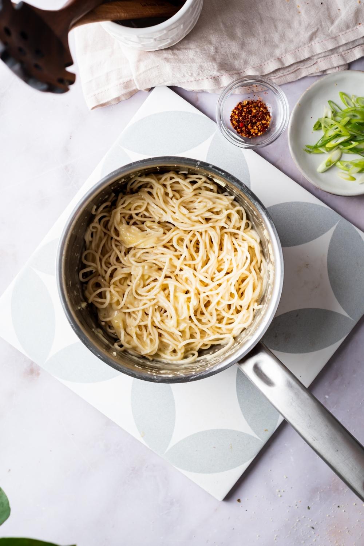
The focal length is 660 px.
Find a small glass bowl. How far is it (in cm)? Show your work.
Location: (252, 94)
Endpoints: (216, 108), (288, 111)
Apparent size = √((288 - 216)² + (111 - 108)²) = 72 px
True size ≈ 6.5 cm
Distance = focal length × true size / apparent size = 660 × 6.5 / 72 = 59.6 cm
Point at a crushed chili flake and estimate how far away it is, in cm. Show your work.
Location: (250, 118)
Endpoints: (230, 122), (270, 115)
Apparent size = √((270 - 230)² + (122 - 115)²) = 41 px
True size ≈ 3.7 cm
Distance = focal length × true size / apparent size = 660 × 3.7 / 41 = 59.6 cm
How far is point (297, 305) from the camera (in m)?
0.58
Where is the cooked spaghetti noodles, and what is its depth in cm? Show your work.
Location: (173, 266)
Endpoints: (143, 176), (197, 356)
Apparent size = √((197 - 143)² + (356 - 176)²) = 188 px
True size ≈ 15.4 cm
Distance = focal length × true size / apparent size = 660 × 15.4 / 188 = 54.1 cm
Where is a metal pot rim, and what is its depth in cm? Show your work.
Location: (179, 166)
Endpoints: (102, 179), (242, 356)
Apparent size = √((242 - 102)² + (356 - 179)²) = 226 px
True size ≈ 17.0 cm
Distance = focal length × true size / apparent size = 660 × 17.0 / 226 = 49.6 cm
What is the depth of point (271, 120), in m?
0.59
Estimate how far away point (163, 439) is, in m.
0.58
